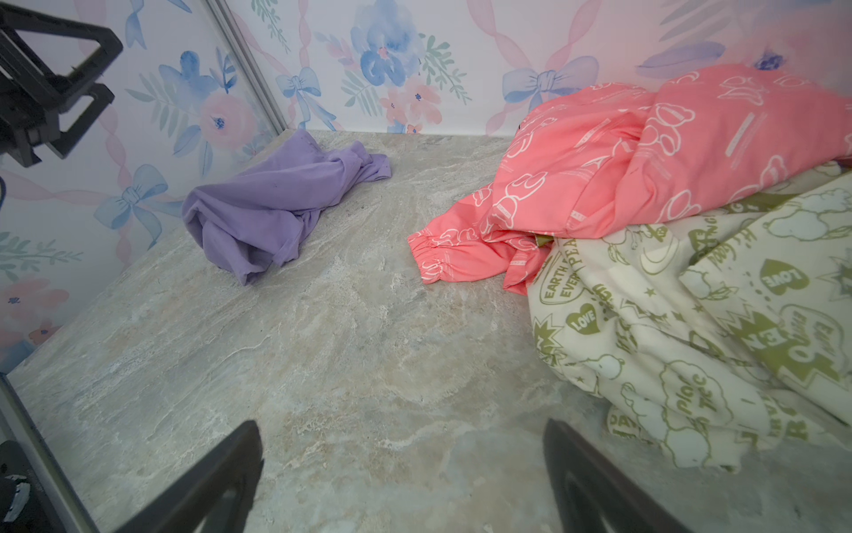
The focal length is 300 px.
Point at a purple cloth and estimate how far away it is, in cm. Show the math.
Position in the image: (250, 219)
Edge pixels: (202, 247), (368, 153)
Apparent size = √((368 − 202)² + (247 − 153)²) = 191 px
True size ≈ 31.4 cm
Distance = focal length × true size ÷ apparent size = 300 × 31.4 ÷ 191 = 49.3 cm
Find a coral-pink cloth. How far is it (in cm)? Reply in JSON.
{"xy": [617, 156], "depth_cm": 26.8}
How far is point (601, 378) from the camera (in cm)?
23.4
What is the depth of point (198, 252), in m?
0.560
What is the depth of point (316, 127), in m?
0.807
